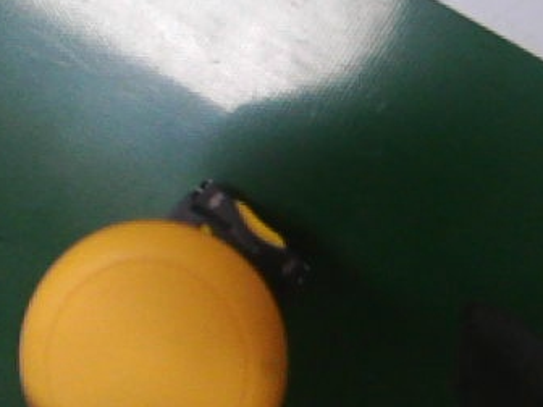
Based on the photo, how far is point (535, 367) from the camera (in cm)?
9.7

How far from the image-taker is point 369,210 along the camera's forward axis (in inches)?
7.13

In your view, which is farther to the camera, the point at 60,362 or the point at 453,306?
the point at 453,306

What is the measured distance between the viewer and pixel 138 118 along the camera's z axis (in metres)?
0.182

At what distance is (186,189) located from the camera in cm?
18.3

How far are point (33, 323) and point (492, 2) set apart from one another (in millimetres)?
185

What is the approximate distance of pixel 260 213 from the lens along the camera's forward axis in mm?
182

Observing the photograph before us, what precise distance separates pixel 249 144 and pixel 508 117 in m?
0.057

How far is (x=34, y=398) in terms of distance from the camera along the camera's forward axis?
10.7 cm

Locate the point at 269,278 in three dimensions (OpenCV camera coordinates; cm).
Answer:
(-0.1, 1.6, 17.0)

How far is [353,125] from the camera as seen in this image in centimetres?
18.0

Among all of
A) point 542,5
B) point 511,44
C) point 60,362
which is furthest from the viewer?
point 542,5

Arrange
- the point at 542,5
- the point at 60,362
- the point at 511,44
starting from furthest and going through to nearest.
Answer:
the point at 542,5, the point at 511,44, the point at 60,362

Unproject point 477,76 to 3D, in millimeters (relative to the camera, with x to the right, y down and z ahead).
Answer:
(45, -28, 178)

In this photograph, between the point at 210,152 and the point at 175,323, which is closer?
the point at 175,323

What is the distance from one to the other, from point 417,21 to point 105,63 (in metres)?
0.071

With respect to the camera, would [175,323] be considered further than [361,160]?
No

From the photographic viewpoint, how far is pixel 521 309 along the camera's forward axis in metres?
0.181

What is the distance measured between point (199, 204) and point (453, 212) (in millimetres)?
56

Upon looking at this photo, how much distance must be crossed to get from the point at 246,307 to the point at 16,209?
3.74 inches

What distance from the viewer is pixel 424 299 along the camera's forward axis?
18.2 cm

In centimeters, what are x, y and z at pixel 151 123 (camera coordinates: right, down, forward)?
(-2.8, -1.9, 18.2)

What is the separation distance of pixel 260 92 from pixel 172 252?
8.0cm
